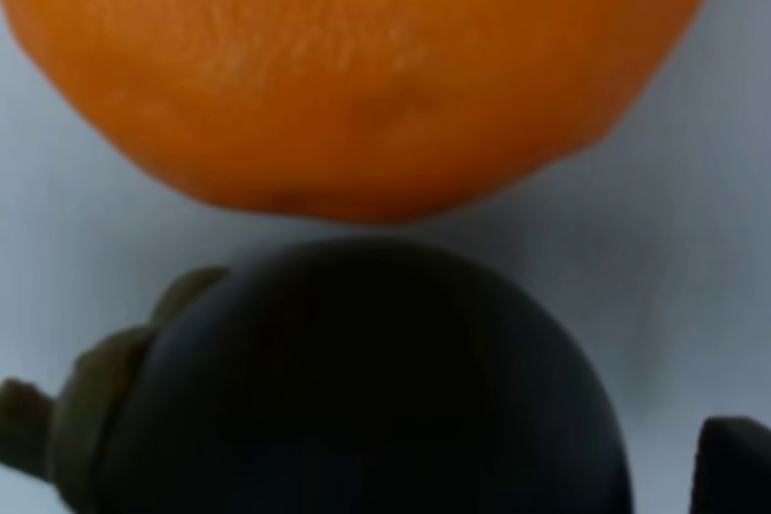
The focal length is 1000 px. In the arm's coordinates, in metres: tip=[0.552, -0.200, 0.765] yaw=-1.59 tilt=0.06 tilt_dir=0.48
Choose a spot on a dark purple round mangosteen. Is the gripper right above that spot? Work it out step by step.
Dark purple round mangosteen: at (358, 430)
Going straight down, the gripper lands at: (316, 358)
Gap right in the picture ≈ 0.004 m
Gap up in the picture ≈ 0.019 m (as if seen from straight overhead; perspective puts the point's pixel below the landing spot)
Picture right, in the arm's axes = (cos(yaw), sin(yaw)) = (cos(-1.59), sin(-1.59)) = (-0.019, -1.000)
Picture up, in the arm's axes = (-sin(yaw), cos(yaw)) = (1.000, -0.019)
Move = gap right × picture right + gap up × picture up = 0.004 × (-0.019, -1.000) + 0.019 × (1.000, -0.019) = (0.019, -0.004) m
Goal = tip + move = (0.552, -0.200) + (0.019, -0.004) = (0.571, -0.204) m
Distance to move = √(0.019² + (-0.004)²) = 0.019 m
Lined up (within 0.02 m)? 0.019 < 0.02, so yes
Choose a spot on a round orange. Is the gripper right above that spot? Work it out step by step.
Round orange: at (335, 0)
Going straight down, the gripper lands at: (316, 358)
Gap right in the picture ≈ 0.001 m
Gap up in the picture ≈ 0.058 m
Picture right, in the arm's axes = (cos(yaw), sin(yaw)) = (cos(-1.59), sin(-1.59)) = (-0.019, -1.000)
Picture up, in the arm's axes = (-sin(yaw), cos(yaw)) = (1.000, -0.019)
Move = gap right × picture right + gap up × picture up = 0.001 × (-0.019, -1.000) + 0.058 × (1.000, -0.019) = (0.058, -0.002) m
Goal = tip + move = (0.552, -0.200) + (0.058, -0.002) = (0.610, -0.202) m
Distance to move = √(0.058² + (-0.002)²) = 0.058 m
Lined up (within 0.02 m)? 0.058 ≥ 0.02, so no
